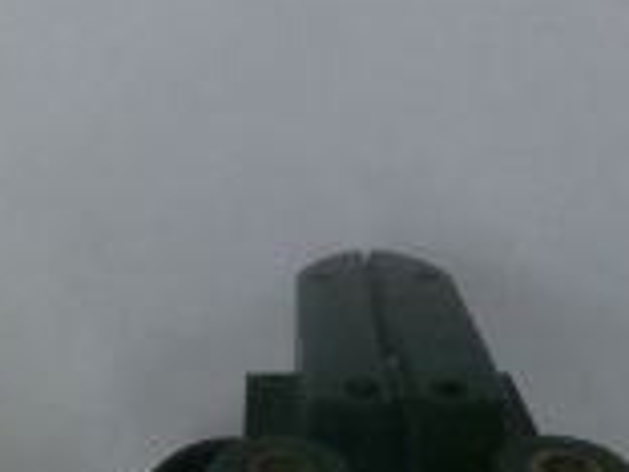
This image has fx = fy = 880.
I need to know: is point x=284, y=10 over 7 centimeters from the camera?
yes
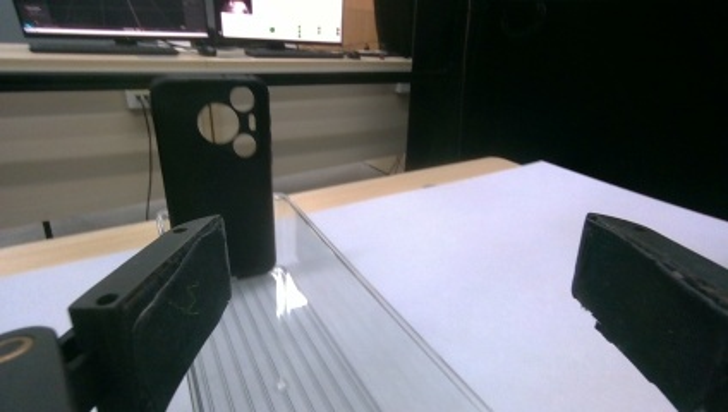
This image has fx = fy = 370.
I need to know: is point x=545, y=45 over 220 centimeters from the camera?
no
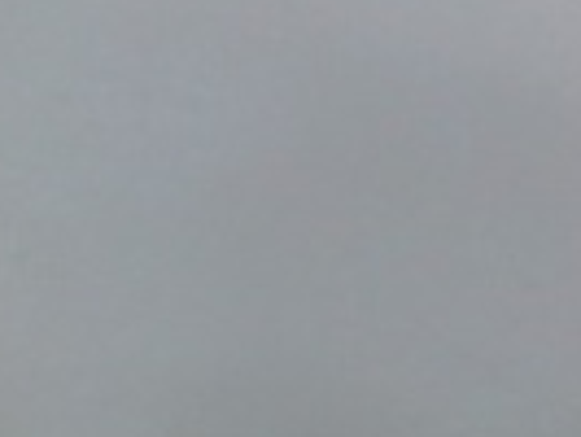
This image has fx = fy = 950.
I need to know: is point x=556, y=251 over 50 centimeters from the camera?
no
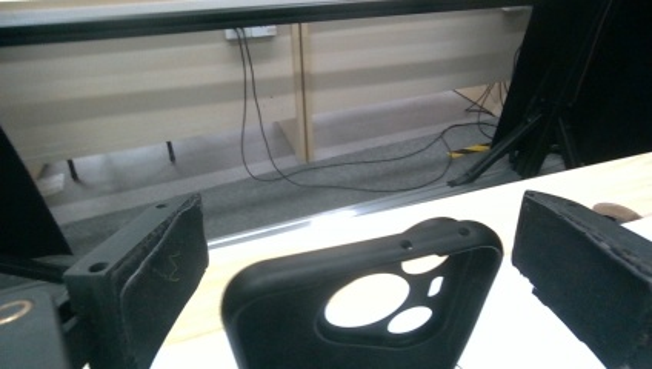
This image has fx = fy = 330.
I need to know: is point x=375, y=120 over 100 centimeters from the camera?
yes
